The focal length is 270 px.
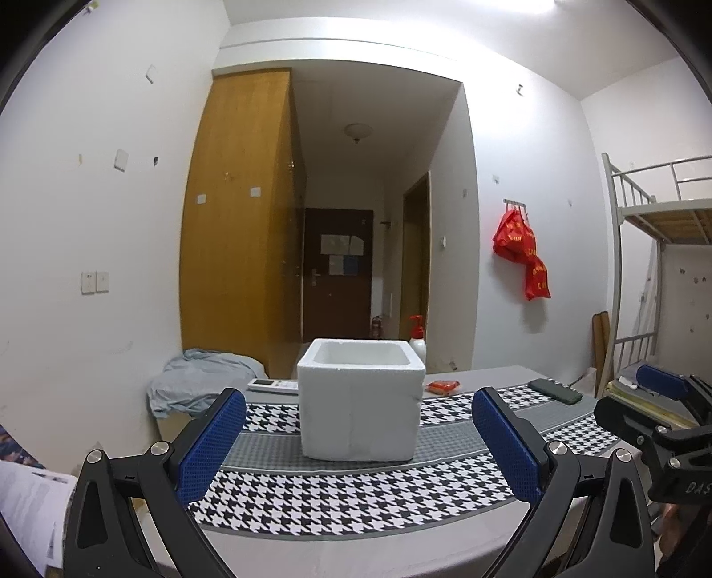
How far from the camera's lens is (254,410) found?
528 mm

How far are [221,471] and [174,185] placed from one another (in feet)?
5.187

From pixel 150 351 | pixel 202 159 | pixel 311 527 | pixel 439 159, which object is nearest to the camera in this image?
pixel 311 527

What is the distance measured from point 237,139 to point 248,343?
4.274 feet

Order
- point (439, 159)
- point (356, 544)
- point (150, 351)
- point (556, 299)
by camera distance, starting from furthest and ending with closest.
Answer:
point (439, 159), point (556, 299), point (150, 351), point (356, 544)

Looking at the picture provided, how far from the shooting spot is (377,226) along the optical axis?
4.075m

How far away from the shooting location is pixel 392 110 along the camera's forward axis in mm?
2004

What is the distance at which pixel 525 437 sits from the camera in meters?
0.071

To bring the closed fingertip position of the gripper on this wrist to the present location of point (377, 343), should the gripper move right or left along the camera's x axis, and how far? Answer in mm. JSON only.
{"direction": "right", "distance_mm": 37}

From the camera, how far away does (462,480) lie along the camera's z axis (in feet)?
1.052

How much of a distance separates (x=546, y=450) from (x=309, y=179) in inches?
173.20

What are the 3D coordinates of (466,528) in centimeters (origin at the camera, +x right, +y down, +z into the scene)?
(12.8, 26.0, 22.7)

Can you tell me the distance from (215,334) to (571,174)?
2980mm

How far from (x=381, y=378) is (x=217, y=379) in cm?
115.8

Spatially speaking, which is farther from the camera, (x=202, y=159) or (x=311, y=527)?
(x=202, y=159)

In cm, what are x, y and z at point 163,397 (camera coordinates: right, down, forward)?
(-92.1, 41.6, 101.0)

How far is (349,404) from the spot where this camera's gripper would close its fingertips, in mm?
254

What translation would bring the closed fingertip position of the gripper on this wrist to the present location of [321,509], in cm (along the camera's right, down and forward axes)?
(-4.5, 21.6, 14.3)

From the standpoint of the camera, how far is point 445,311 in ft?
6.717

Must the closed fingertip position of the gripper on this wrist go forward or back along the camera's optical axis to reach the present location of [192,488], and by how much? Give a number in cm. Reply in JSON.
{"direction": "back", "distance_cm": 7.0}

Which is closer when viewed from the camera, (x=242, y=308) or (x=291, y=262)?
(x=242, y=308)

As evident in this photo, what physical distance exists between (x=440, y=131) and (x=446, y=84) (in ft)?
1.560

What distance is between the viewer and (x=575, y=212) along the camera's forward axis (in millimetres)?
1626

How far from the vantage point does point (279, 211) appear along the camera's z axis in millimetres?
1805

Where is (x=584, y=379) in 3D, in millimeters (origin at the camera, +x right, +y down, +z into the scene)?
(1858, 574, 1622)

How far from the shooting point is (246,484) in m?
0.303

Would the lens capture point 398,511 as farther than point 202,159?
No
